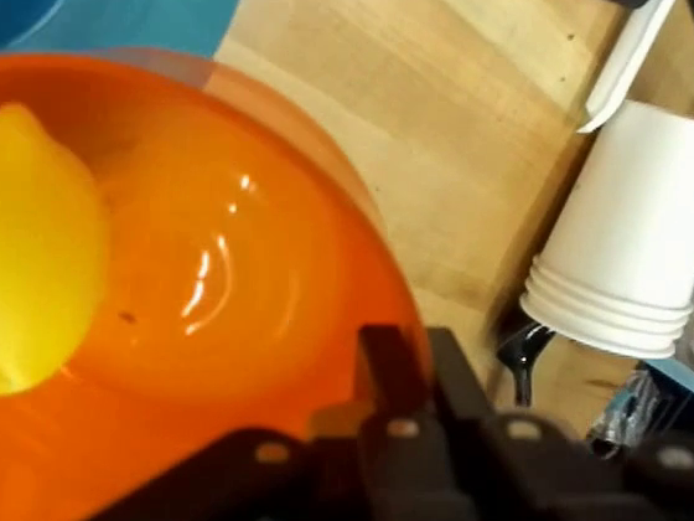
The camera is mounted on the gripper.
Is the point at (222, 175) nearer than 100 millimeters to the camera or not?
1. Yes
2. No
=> 2
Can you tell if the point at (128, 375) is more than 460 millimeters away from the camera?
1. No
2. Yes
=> 1
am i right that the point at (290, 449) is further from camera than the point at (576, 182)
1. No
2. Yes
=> 1
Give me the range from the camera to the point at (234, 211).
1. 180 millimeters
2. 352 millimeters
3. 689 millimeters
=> 1
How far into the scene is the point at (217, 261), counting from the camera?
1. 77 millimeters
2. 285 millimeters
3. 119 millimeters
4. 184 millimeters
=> 4
